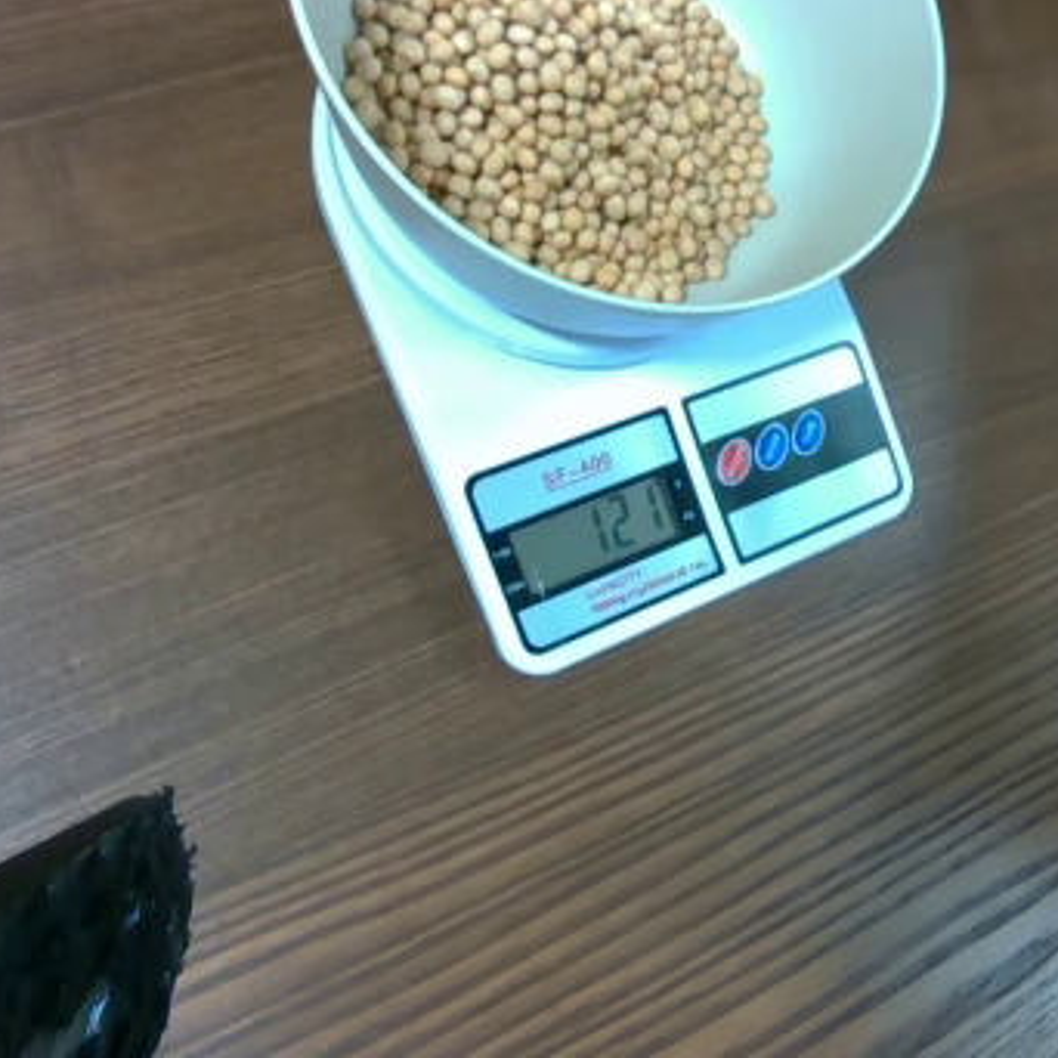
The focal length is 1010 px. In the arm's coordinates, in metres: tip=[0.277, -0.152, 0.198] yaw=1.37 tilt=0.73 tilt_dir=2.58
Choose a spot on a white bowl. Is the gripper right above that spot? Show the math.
White bowl: at (830, 17)
Where the gripper would land: (455, 766)
Error right in the image ≈ 0.091 m
Error up in the image ≈ 0.218 m
Image right, in the arm's axes = (cos(yaw), sin(yaw)) = (cos(1.37), sin(1.37)) = (0.199, 0.980)
Image up, in the arm's axes = (-sin(yaw), cos(yaw)) = (-0.980, 0.199)
Move = error right × image right + error up × image up = 0.091 × (0.199, 0.980) + 0.218 × (-0.980, 0.199) = (-0.196, 0.133) m
Goal = tip + move = (0.277, -0.152) + (-0.196, 0.133) = (0.081, -0.019) m
Distance to move = √((-0.196)² + 0.133²) = 0.237 m
Lined up (within 0.02 m)? 0.237 ≥ 0.02, so no
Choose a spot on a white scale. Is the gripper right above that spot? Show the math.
White scale: at (651, 468)
Where the gripper would land: (455, 766)
Error right in the image ≈ 0.053 m
Error up in the image ≈ 0.089 m
Image right, in the arm's axes = (cos(yaw), sin(yaw)) = (cos(1.37), sin(1.37)) = (0.199, 0.980)
Image up, in the arm's axes = (-sin(yaw), cos(yaw)) = (-0.980, 0.199)
Move = error right × image right + error up × image up = 0.053 × (0.199, 0.980) + 0.089 × (-0.980, 0.199) = (-0.077, 0.070) m
Goal = tip + move = (0.277, -0.152) + (-0.077, 0.070) = (0.200, -0.082) m
Distance to move = √((-0.077)² + 0.070²) = 0.104 m
Lined up (within 0.02 m)? 0.104 ≥ 0.02, so no
